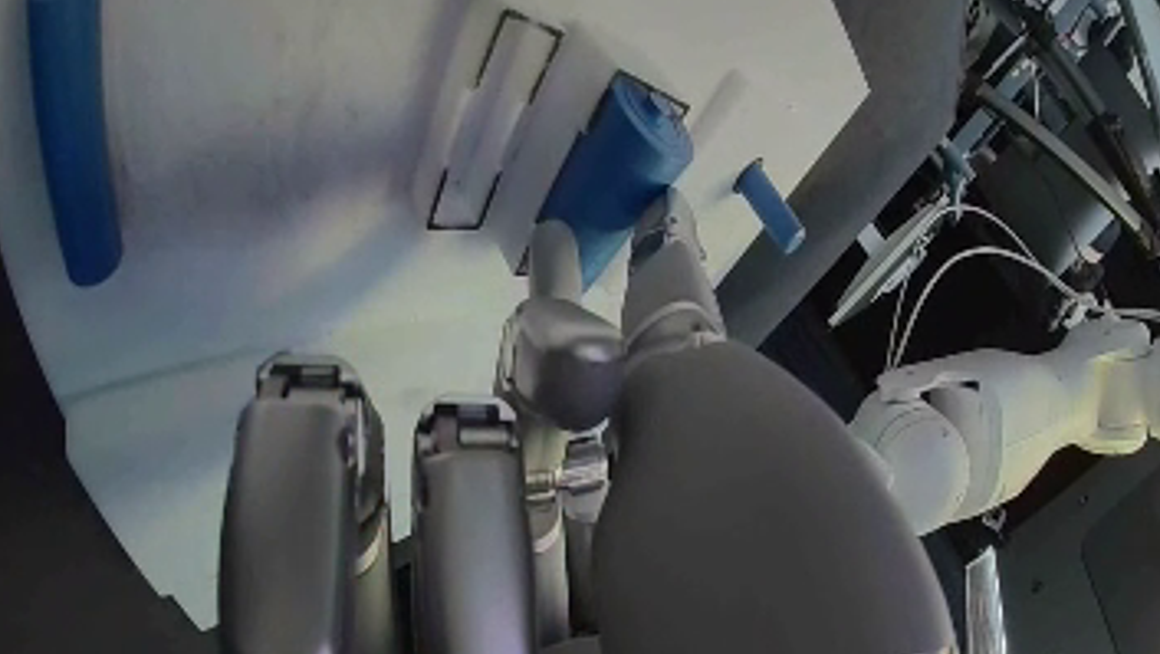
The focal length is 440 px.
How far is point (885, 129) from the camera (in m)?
0.355
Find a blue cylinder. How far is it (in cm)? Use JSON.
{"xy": [632, 146], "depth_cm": 11.5}
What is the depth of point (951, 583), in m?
2.242
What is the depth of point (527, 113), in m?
0.107
